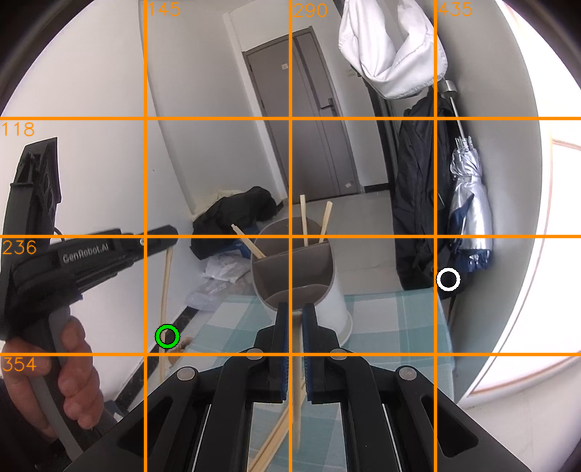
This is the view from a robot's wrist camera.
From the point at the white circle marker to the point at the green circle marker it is 1.220 m.
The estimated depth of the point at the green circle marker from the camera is 0.976 m.
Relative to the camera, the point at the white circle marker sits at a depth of 0.383 m.
